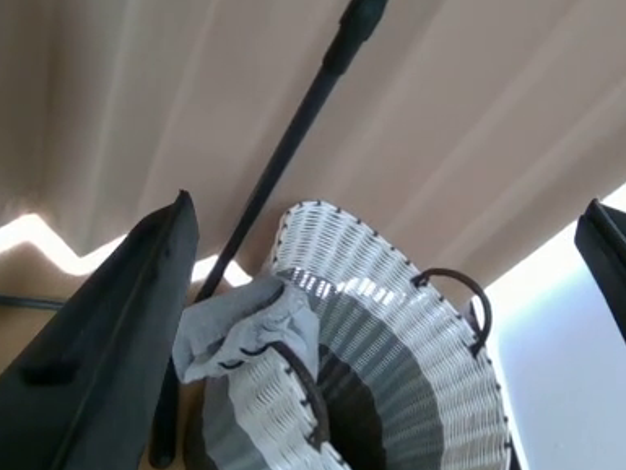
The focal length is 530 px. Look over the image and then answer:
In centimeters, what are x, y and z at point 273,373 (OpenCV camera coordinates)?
(-4.5, 16.4, 62.7)

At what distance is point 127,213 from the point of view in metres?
1.06

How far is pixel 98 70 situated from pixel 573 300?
3.319 feet

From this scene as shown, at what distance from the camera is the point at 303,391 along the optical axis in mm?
610

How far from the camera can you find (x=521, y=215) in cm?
115.4

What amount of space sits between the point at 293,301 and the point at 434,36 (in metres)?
0.49

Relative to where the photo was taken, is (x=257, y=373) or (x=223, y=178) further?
(x=223, y=178)

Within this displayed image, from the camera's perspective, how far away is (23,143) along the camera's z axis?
2.955 ft

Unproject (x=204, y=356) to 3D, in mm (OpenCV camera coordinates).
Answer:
(-126, 144, 631)

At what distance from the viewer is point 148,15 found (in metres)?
0.72

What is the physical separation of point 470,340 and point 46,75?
738 millimetres

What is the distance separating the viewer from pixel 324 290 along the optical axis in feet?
3.12

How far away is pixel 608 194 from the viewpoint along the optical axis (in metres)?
1.08

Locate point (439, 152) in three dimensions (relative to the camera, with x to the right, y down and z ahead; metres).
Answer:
(0.245, -0.159, 1.000)

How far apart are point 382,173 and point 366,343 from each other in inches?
13.16

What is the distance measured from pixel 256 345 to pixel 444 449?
0.41 metres

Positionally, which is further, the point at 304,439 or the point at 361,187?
the point at 361,187

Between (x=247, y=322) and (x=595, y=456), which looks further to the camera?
(x=595, y=456)

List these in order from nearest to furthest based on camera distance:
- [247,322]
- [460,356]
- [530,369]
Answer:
1. [247,322]
2. [460,356]
3. [530,369]

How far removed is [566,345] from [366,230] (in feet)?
1.92

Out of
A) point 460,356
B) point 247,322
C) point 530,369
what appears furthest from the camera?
point 530,369

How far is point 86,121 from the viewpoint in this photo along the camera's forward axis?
0.87 meters

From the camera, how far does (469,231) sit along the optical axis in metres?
1.20
